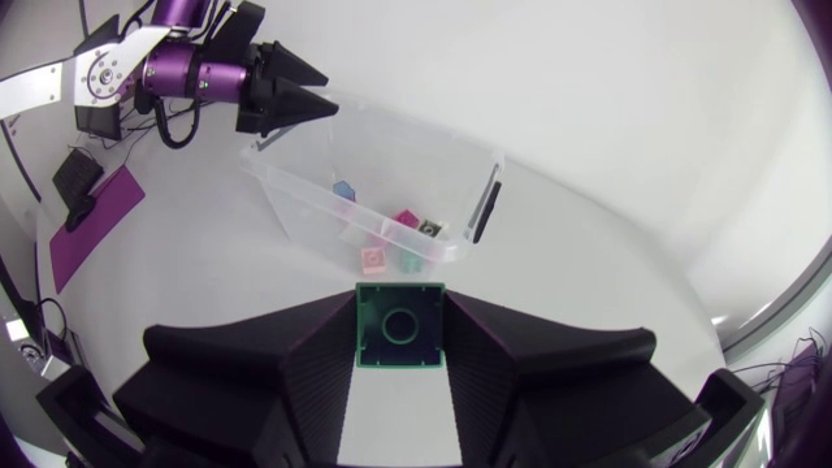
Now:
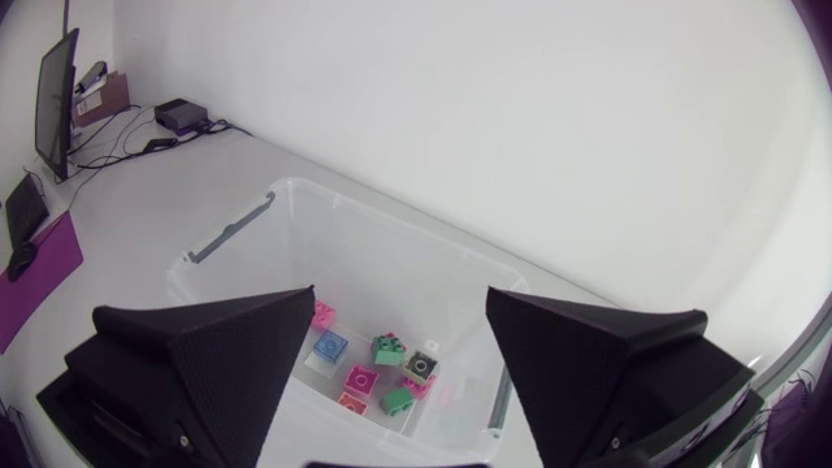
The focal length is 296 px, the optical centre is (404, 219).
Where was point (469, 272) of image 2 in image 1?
[459, 147]
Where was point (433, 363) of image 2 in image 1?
[438, 228]
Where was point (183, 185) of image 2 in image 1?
[232, 127]
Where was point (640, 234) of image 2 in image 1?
[630, 145]
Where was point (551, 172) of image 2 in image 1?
[542, 89]
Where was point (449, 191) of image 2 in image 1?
[459, 111]
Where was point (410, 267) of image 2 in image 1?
[416, 148]
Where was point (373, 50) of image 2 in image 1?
[386, 1]
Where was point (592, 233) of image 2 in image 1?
[585, 143]
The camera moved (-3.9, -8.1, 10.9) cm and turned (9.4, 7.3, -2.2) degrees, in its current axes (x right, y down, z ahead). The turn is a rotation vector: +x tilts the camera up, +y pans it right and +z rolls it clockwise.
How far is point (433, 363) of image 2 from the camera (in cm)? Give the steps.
In image 1: (438, 228)
Lens distortion: too large to triangulate
Depth ≈ 30.8 cm
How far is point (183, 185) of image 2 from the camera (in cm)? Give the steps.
In image 1: (232, 127)
Lens distortion: too large to triangulate
Depth ≈ 52.3 cm
